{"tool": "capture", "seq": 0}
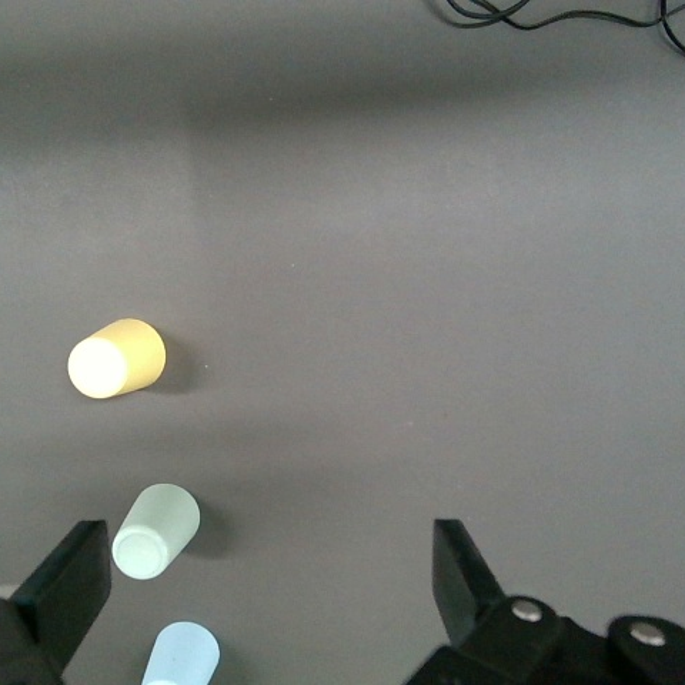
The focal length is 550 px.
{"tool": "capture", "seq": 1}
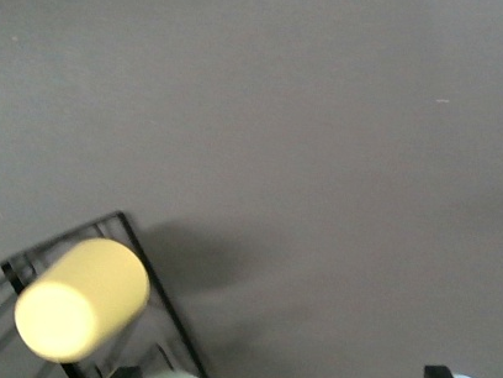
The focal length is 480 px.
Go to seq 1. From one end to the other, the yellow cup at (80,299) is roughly 10cm.
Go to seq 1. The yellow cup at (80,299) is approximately 7cm in width.
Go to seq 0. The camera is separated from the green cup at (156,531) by 53cm.
